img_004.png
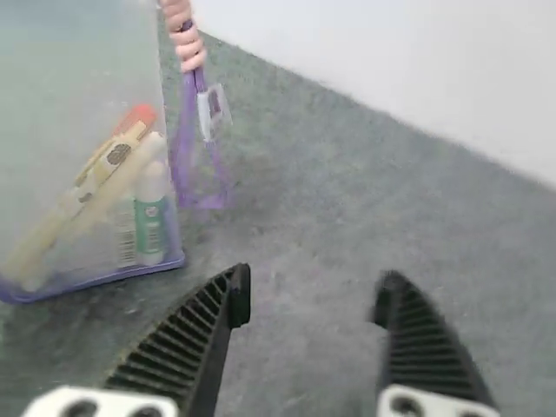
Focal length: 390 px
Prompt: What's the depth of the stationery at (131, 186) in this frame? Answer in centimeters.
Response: 23.1 centimeters

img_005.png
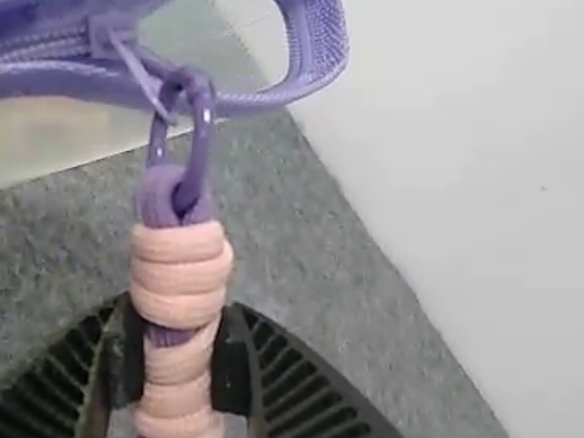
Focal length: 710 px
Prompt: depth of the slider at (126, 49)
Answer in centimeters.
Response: 14.9 centimeters

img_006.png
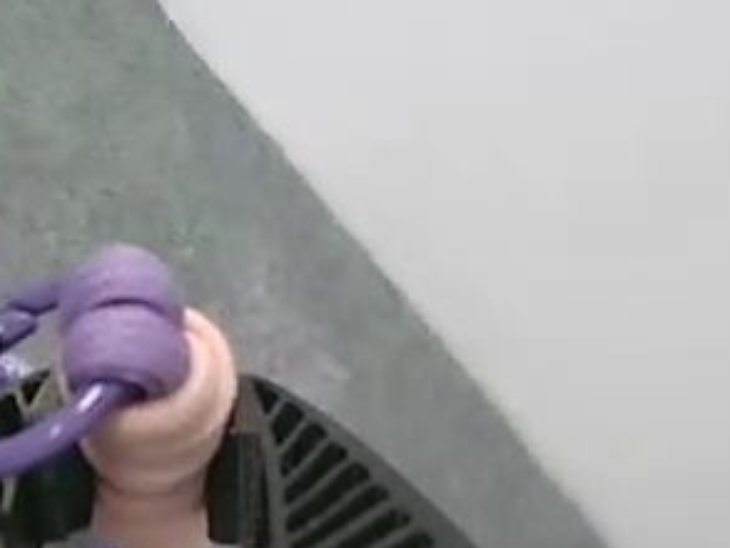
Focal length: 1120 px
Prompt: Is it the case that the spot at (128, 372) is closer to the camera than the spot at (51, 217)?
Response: yep

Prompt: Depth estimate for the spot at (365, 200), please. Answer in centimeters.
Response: 53.3 centimeters

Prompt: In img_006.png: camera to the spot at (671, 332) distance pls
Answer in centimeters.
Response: 48.4 centimeters

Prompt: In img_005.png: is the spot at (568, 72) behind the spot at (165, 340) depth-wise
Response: yep

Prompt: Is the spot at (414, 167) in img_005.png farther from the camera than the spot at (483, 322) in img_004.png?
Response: yep

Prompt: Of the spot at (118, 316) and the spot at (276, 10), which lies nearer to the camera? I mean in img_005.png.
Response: the spot at (118, 316)

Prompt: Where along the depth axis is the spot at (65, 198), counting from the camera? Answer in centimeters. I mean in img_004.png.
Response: 22.1 centimeters

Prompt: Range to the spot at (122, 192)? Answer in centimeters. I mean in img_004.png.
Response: 23.2 centimeters

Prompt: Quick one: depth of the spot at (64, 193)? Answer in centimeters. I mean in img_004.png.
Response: 21.9 centimeters

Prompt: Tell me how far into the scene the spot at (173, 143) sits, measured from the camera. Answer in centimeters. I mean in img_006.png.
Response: 48.8 centimeters

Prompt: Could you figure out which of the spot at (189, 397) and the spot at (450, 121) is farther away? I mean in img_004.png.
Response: the spot at (450, 121)

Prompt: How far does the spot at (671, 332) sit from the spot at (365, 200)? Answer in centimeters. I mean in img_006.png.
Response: 14.6 centimeters

